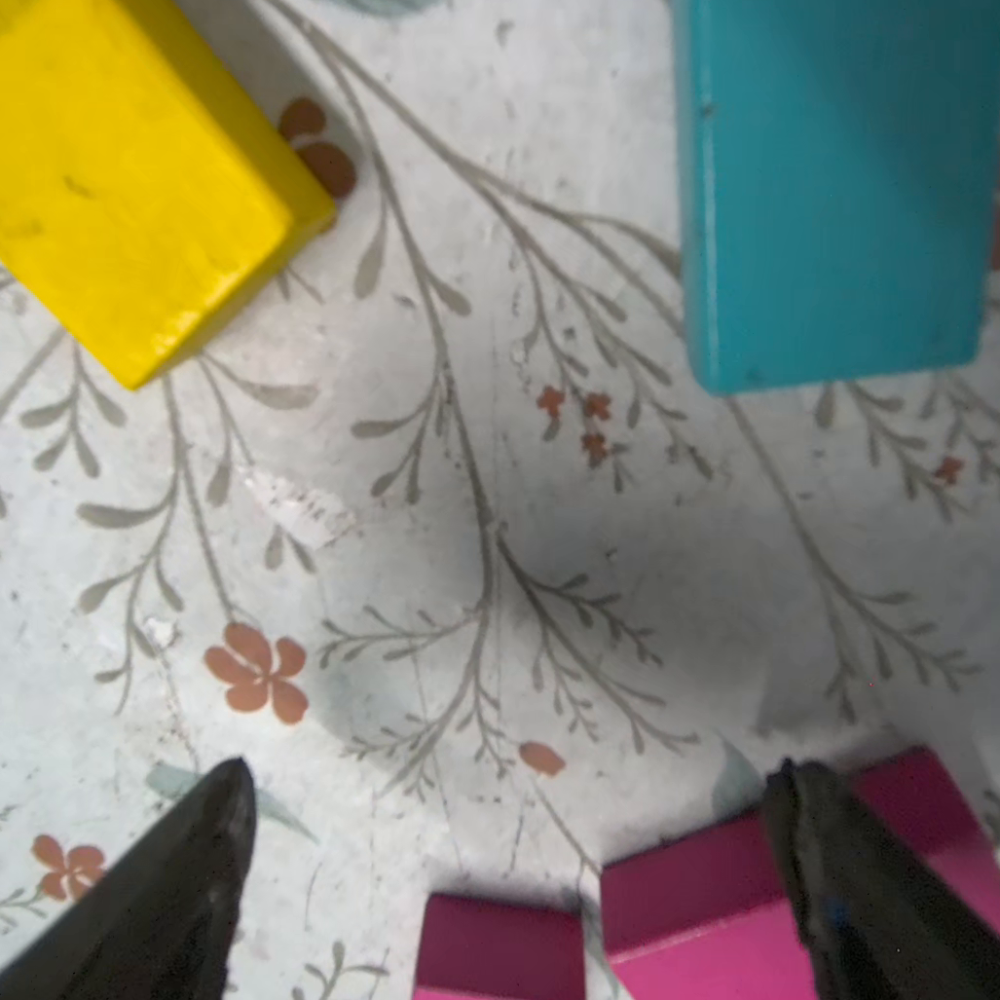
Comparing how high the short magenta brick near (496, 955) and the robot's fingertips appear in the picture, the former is lower.
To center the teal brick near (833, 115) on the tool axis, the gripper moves 2.8 cm to the right and 8.5 cm up.
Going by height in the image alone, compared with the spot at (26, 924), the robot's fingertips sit higher.
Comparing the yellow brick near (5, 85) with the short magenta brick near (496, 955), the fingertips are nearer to the short magenta brick.
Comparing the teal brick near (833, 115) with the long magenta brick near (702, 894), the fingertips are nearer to the long magenta brick.
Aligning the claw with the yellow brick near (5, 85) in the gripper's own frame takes 5.3 cm to the left and 8.7 cm up.
